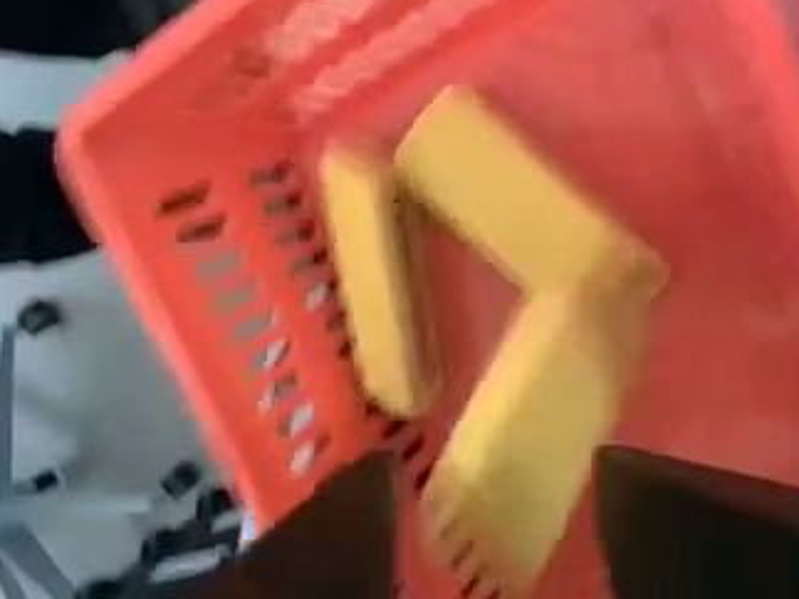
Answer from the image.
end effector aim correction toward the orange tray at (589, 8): 20 mm to the right; 63 mm up.
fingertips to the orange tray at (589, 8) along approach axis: 71 mm.
